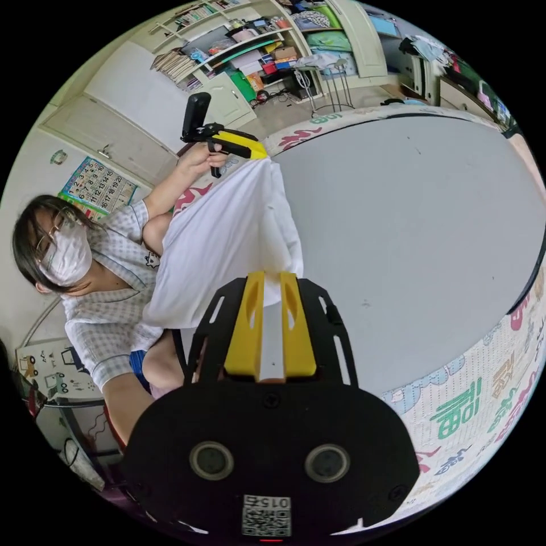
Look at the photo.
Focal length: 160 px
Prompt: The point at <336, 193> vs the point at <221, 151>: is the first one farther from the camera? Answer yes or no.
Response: No.

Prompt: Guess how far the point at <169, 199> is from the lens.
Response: 519 millimetres.

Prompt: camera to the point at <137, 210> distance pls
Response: 507 millimetres.

